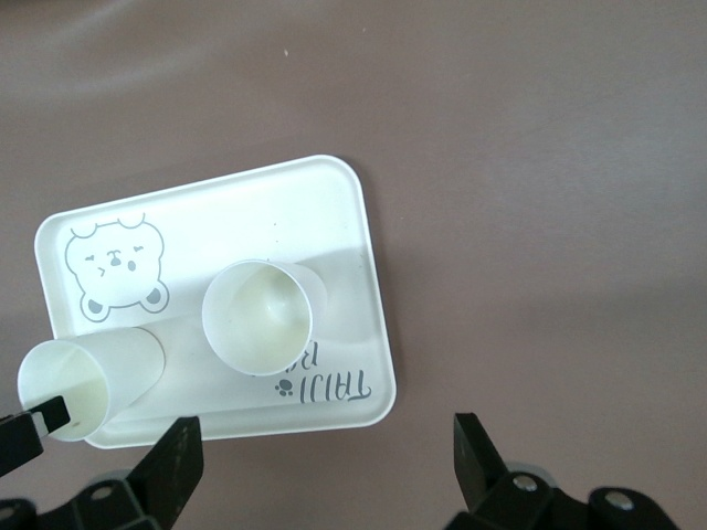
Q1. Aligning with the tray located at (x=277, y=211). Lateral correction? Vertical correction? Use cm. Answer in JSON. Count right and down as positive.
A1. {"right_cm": -5.2, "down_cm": -8.3}

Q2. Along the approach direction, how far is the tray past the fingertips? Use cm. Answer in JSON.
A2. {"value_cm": 20.0}

